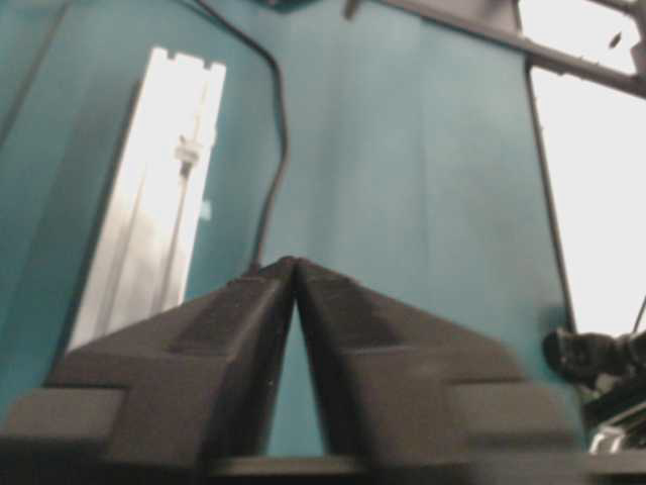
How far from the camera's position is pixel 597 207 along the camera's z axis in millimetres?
629

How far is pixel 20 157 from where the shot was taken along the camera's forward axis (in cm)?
45.8

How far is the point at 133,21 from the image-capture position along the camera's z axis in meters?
0.566

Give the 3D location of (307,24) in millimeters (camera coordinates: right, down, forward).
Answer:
(-3, -213, 641)

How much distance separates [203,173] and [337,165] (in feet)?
0.415

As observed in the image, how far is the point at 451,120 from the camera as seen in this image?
63.2cm

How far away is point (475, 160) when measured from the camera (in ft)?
2.008

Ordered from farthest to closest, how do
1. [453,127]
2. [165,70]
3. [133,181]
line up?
[453,127]
[165,70]
[133,181]

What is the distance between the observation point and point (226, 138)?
52.8cm

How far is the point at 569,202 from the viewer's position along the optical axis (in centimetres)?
62.0

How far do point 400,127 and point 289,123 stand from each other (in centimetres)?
11.1

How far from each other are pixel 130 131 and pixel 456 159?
0.298 meters

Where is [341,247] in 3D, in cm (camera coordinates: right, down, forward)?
(2.4, 0.7, 50.6)

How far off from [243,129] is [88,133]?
125 mm

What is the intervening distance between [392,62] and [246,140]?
8.05 inches

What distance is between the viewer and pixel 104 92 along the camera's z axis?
1.684 ft

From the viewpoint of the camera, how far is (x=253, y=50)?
59.5 cm

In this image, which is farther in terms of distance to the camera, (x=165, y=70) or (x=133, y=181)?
(x=165, y=70)

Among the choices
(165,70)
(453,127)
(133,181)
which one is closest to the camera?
(133,181)

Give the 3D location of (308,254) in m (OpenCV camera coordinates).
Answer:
(-0.002, 0.012, 0.492)

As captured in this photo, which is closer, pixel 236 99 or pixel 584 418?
pixel 584 418

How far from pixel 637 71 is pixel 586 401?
0.501 m

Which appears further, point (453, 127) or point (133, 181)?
point (453, 127)
